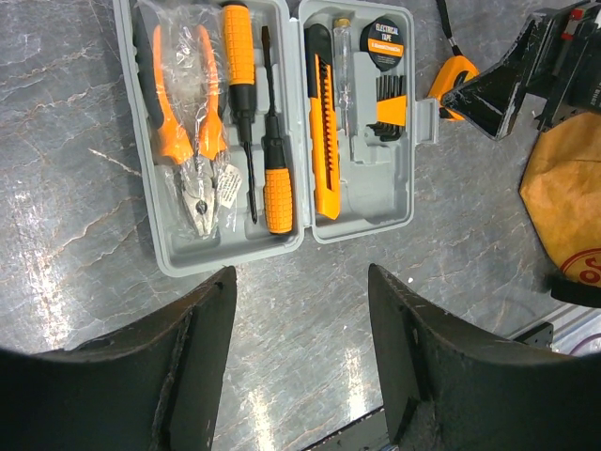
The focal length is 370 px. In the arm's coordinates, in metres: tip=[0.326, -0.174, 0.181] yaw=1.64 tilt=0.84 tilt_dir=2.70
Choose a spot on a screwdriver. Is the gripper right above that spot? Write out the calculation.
Screwdriver: at (278, 188)
Going straight down, the gripper lands at: (207, 225)
Error right in the image ≈ 0.057 m
Error up in the image ≈ 0.026 m
Image right, in the arm's axes = (cos(yaw), sin(yaw)) = (cos(1.64), sin(1.64)) = (-0.069, 0.998)
Image up, in the arm's axes = (-sin(yaw), cos(yaw)) = (-0.998, -0.069)
Move = error right * image right + error up * image up = 0.057 * (-0.069, 0.998) + 0.026 * (-0.998, -0.069) = (-0.030, 0.055) m
Target = tip + move = (0.326, -0.174) + (-0.030, 0.055) = (0.296, -0.119) m
Length of the move = sqrt((-0.030)^2 + 0.055^2) = 0.063 m
Lined up (within 0.02 m)? 0.063 >= 0.02, so no
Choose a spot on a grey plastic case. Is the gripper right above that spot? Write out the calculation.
Grey plastic case: at (377, 180)
Going straight down, the gripper lands at: (207, 225)
Error right in the image ≈ 0.175 m
Error up in the image ≈ 0.030 m
Image right, in the arm's axes = (cos(yaw), sin(yaw)) = (cos(1.64), sin(1.64)) = (-0.069, 0.998)
Image up, in the arm's axes = (-sin(yaw), cos(yaw)) = (-0.998, -0.069)
Move = error right * image right + error up * image up = 0.175 * (-0.069, 0.998) + 0.030 * (-0.998, -0.069) = (-0.042, 0.173) m
Target = tip + move = (0.326, -0.174) + (-0.042, 0.173) = (0.284, -0.001) m
Length of the move = sqrt((-0.042)^2 + 0.173^2) = 0.178 m
Lined up (within 0.02 m)? 0.178 >= 0.02, so no
